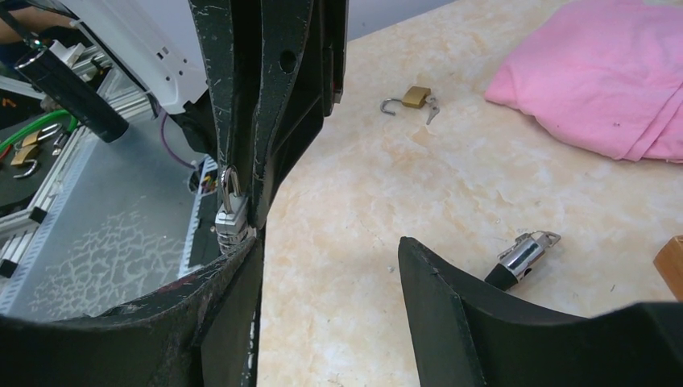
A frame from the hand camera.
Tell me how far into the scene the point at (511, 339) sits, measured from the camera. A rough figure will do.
Approx. 6 cm

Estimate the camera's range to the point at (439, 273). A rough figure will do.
Approx. 10 cm

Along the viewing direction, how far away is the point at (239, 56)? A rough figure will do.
Approx. 15 cm

